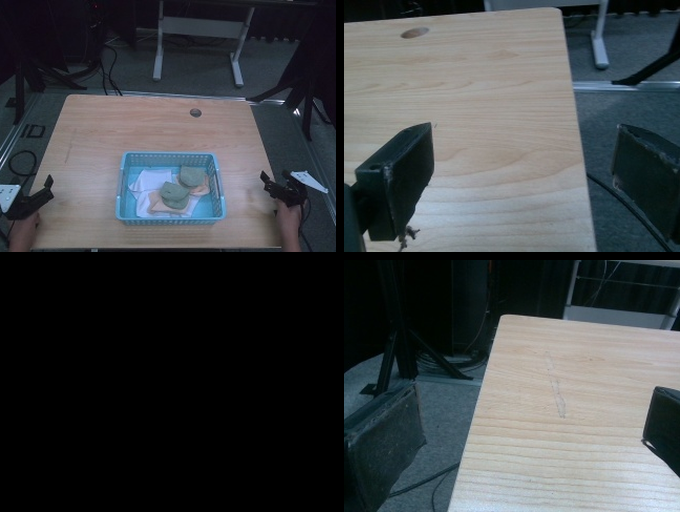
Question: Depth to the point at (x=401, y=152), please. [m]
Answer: approx. 0.070m

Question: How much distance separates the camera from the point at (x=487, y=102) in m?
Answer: approx. 0.226m

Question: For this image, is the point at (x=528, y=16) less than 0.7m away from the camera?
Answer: yes

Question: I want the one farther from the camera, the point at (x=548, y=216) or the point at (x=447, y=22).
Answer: the point at (x=447, y=22)

